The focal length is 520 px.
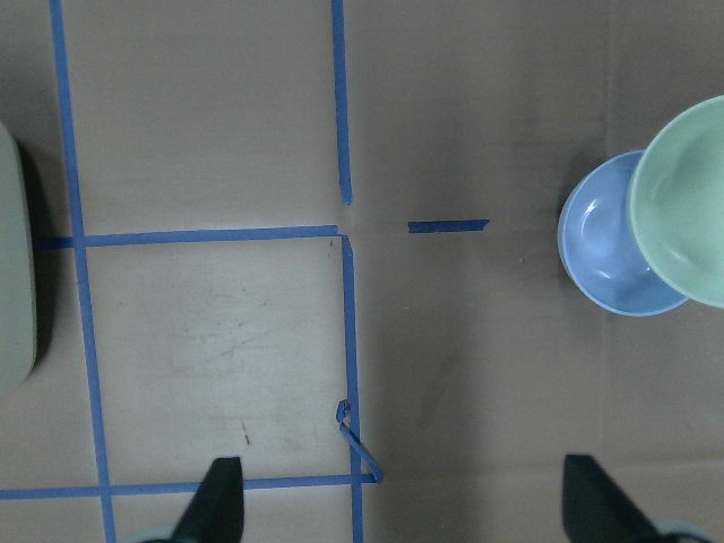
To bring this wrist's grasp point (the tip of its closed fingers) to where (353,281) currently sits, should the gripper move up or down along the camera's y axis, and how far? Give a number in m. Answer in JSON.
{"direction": "up", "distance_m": 0.049}

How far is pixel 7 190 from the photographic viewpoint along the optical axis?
428 mm

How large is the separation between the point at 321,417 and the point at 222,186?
234 millimetres

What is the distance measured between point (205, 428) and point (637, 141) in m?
0.479

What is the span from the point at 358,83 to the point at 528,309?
0.848ft

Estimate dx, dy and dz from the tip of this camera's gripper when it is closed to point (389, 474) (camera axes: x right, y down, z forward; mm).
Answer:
(10, 139, 346)

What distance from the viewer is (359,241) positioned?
47.7 cm

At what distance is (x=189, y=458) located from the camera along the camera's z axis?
19.65 inches

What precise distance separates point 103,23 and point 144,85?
0.061 m

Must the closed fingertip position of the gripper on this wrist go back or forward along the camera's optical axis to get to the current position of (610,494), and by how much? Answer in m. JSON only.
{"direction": "back", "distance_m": 0.039}

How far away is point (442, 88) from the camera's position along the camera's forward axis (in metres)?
0.463

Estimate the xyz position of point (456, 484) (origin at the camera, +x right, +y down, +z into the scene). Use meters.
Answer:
(0.087, 0.209, 0.509)

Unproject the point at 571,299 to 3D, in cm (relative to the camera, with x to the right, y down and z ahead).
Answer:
(19.2, 2.7, 49.0)

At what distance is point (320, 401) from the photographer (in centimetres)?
49.5

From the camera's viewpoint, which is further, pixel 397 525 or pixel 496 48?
pixel 397 525

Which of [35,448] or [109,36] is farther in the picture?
[35,448]

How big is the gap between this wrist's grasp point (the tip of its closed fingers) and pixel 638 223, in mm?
292

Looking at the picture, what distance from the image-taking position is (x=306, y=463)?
503 mm

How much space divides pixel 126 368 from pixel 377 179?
291 mm

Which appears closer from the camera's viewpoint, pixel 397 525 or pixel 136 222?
pixel 136 222

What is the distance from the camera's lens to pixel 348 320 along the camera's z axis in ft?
1.596

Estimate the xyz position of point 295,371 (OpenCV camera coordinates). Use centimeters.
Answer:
(-6.7, 9.5, 49.1)

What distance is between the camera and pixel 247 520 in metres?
0.508

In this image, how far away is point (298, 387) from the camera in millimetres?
493

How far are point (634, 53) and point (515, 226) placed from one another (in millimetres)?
184
